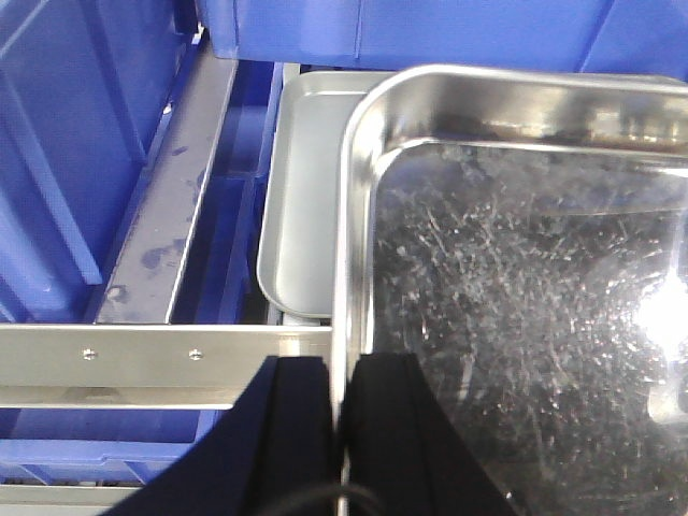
[request] If I'm looking through this camera, how far away is the steel cross rail located at (162, 360), in centimeters? Digits only.
[reply] 29.3
[request] Which is nearer to the camera, would you say: the scratched silver tray located at (517, 311) or point (440, 42)?
[reply] scratched silver tray located at (517, 311)
[request] Kindly provide the distance between the steel cross rail located at (162, 360) and point (181, 206). Measure in centimeters. Digits only.
[reply] 9.2
[request] Where along the depth axis is point (76, 303), counting from the camera, in centimeters? Digits only.
[reply] 31.0
[request] Give the depth of point (181, 206) relative to the camera. Measure in centimeters. Digits only.
[reply] 32.8
[request] which one closer to camera, point (416, 299) or point (153, 309)?
[reply] point (416, 299)
[request] Find the distance between point (201, 47) and the camera. Measure in centimeters. Digits only.
[reply] 45.2
[request] Tell me the distance from the viewpoint to point (292, 88). Measure in centimeters. Digits only.
[reply] 45.6
